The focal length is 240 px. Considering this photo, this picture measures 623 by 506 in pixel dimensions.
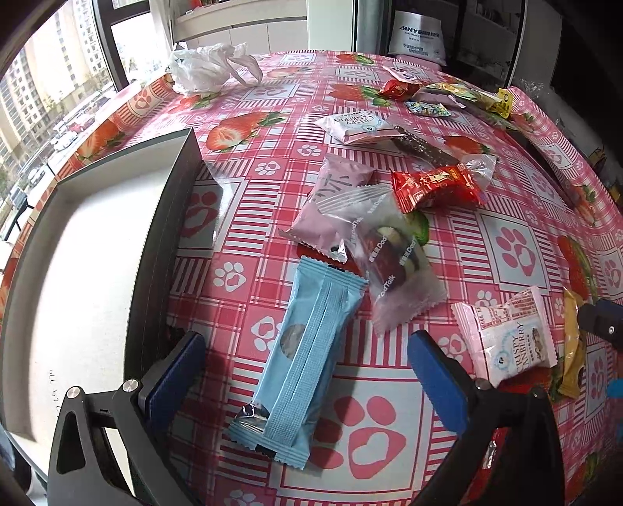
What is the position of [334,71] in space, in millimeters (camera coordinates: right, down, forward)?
(51, -344, 318)

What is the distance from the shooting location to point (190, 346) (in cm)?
9.1

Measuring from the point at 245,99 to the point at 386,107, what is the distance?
183mm

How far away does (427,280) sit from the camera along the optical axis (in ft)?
0.359

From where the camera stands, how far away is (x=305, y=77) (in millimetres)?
300

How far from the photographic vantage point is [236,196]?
0.522 ft

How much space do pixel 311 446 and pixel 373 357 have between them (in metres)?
0.053

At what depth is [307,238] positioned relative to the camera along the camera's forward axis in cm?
12.7

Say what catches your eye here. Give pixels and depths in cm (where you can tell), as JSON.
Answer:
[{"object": "blue bar", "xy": [302, 364], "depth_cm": 9.4}, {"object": "tray", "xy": [78, 249]}]

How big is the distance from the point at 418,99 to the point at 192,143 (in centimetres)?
28.7

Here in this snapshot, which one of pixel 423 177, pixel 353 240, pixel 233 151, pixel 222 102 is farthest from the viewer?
pixel 222 102

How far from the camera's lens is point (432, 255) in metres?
0.132

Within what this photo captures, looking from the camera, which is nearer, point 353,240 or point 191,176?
point 353,240

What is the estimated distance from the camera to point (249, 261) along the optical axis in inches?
5.22

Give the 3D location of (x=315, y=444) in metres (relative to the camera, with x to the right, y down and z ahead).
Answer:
(0.004, 0.081, 0.086)

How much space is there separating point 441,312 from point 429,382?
0.155 feet

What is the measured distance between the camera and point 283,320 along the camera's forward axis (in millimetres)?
107

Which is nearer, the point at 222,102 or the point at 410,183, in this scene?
the point at 410,183
